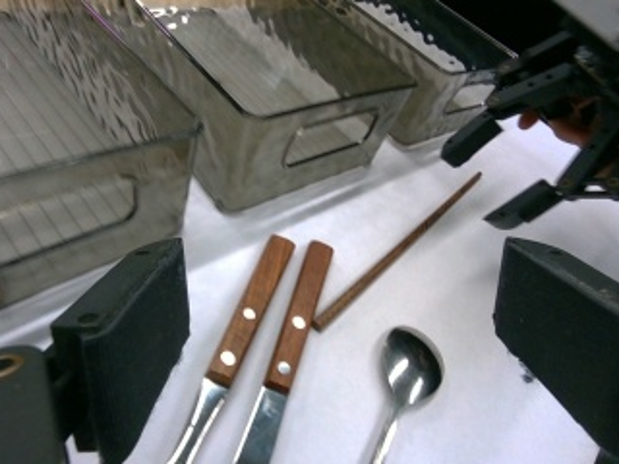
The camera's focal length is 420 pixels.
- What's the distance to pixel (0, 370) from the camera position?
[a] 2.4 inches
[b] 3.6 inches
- [a]
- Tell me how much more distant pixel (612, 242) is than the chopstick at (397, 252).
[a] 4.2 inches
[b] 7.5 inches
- [a]
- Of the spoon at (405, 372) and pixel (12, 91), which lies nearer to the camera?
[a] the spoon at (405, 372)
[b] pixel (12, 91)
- [a]
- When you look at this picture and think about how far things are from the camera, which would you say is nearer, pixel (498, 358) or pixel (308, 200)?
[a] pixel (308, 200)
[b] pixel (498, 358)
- [b]
